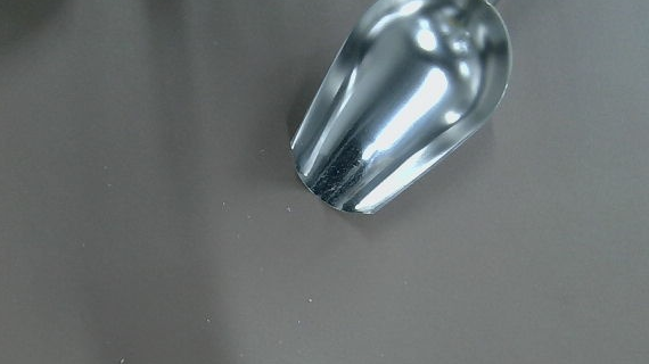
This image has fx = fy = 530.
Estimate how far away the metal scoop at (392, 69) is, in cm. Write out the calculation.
Actual size ~ 10.0 cm
Edges: (347, 36), (477, 130)
Size in pixels = sqrt((477 - 347)**2 + (130 - 36)**2) = 160 px
Depth = focal length * actual size / size in pixels = 530 * 10.0 / 160 = 33.1 cm
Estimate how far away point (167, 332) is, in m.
0.361
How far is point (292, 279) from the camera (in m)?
0.359
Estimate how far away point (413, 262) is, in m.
0.359
